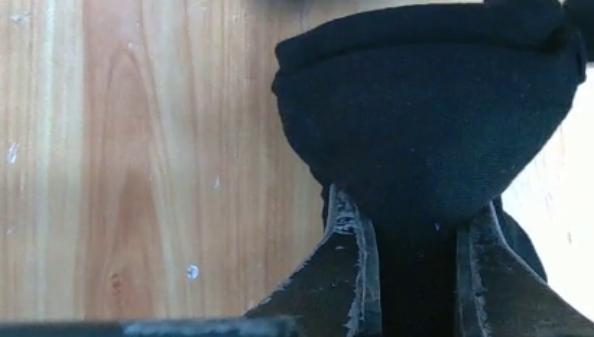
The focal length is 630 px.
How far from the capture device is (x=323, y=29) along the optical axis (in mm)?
129

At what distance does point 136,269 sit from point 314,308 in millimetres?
79

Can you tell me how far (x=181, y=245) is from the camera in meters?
0.153

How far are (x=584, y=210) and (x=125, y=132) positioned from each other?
0.128 metres

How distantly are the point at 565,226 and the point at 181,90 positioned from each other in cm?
11.4

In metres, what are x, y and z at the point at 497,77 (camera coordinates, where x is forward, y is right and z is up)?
(0.114, 0.038, 0.017)

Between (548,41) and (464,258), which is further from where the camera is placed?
(548,41)

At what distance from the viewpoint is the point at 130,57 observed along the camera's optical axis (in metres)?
0.146

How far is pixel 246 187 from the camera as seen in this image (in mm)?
154

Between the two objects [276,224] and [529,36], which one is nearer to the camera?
[529,36]

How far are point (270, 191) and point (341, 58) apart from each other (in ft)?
0.144

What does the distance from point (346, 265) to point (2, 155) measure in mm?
83

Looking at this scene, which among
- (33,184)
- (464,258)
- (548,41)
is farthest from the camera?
(33,184)

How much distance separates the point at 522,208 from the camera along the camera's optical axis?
0.172 meters

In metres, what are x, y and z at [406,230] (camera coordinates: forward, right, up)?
(0.113, 0.020, -0.011)

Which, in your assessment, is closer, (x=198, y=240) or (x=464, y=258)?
(x=464, y=258)

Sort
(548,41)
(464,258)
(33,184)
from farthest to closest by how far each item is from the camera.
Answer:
(33,184)
(548,41)
(464,258)

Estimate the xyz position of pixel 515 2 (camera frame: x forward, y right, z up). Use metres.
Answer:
(0.118, 0.043, 0.033)

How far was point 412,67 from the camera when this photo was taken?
0.386ft

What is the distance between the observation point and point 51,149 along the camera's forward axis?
145 mm

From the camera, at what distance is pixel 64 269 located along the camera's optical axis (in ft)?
0.485

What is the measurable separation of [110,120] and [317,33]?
1.97 inches

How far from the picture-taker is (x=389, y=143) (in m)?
0.122
